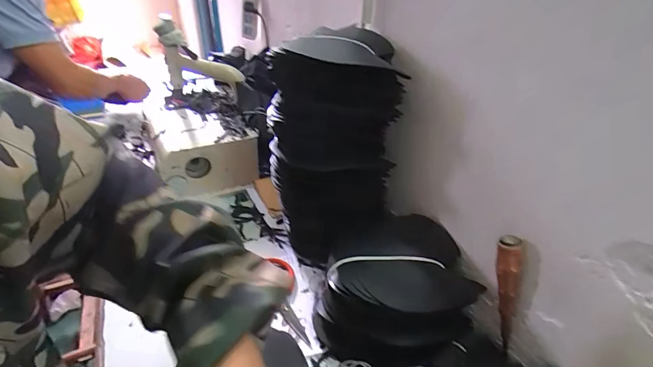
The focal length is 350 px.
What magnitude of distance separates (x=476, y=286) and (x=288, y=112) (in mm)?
379

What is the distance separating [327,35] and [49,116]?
0.385 metres

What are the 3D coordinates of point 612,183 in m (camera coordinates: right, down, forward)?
(0.441, 0.000, 0.533)

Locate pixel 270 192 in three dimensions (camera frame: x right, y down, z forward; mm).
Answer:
(-141, 24, 864)

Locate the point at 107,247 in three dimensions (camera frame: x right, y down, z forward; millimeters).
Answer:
(-187, 55, 296)

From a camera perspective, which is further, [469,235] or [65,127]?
[469,235]

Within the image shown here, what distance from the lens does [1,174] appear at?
8.22 inches

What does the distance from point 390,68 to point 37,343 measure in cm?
50.4

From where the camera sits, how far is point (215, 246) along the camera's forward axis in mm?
273

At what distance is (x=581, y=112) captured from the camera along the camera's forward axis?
467 millimetres

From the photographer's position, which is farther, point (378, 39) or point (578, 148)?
point (378, 39)

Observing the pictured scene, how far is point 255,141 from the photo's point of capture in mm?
808

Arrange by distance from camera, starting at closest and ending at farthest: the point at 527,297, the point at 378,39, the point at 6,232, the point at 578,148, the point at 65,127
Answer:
the point at 6,232, the point at 65,127, the point at 527,297, the point at 578,148, the point at 378,39

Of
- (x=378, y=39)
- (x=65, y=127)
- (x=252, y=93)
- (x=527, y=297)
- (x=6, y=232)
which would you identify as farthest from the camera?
(x=252, y=93)

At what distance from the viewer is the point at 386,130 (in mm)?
556

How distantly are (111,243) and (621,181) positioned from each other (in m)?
0.680

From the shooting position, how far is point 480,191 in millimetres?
554

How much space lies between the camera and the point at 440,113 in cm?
54.6

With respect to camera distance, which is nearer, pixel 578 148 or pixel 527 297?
pixel 527 297

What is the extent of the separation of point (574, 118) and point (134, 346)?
0.726 metres

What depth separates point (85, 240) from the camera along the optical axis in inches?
11.40

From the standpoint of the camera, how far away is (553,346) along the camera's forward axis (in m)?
0.446

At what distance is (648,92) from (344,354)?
559mm
